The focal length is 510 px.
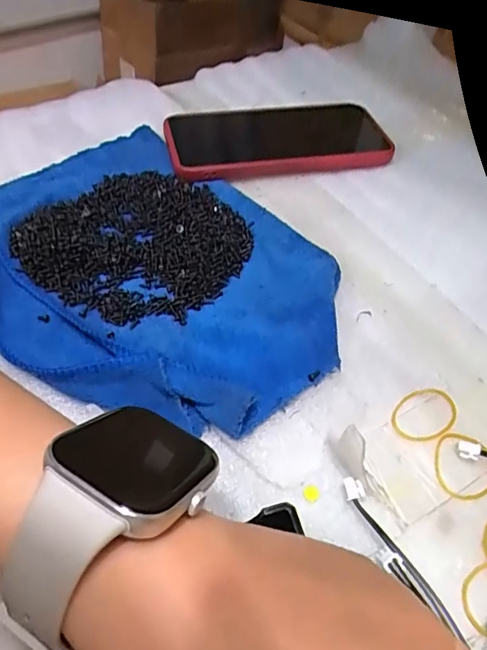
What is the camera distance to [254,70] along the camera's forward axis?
438mm

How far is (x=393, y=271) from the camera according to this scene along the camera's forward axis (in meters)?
0.308

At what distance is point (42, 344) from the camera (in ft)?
0.871

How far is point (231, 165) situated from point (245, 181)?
0.60 inches

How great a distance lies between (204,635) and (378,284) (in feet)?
0.733

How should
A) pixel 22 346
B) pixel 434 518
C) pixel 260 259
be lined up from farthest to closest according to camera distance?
1. pixel 260 259
2. pixel 22 346
3. pixel 434 518

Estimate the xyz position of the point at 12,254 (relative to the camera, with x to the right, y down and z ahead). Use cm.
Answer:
(-13.3, -4.1, 29.5)

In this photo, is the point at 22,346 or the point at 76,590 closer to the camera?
the point at 76,590

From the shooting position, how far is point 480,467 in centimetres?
23.1

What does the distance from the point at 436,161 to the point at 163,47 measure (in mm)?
1047

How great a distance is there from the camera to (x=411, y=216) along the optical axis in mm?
340

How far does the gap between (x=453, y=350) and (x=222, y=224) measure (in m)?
0.151

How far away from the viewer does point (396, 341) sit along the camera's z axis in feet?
0.901

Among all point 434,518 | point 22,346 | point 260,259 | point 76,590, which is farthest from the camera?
point 260,259

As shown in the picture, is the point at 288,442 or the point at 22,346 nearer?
the point at 288,442

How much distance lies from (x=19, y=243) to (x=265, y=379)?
164 millimetres

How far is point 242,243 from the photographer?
0.307 m

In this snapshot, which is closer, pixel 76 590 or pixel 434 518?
pixel 76 590

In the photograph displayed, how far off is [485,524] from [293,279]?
0.488ft

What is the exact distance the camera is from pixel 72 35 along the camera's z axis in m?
1.172

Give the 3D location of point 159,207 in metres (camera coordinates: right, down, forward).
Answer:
(-0.053, -0.074, 0.323)

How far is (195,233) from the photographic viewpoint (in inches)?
11.94

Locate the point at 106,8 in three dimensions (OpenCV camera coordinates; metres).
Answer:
(-0.303, -0.698, 1.131)
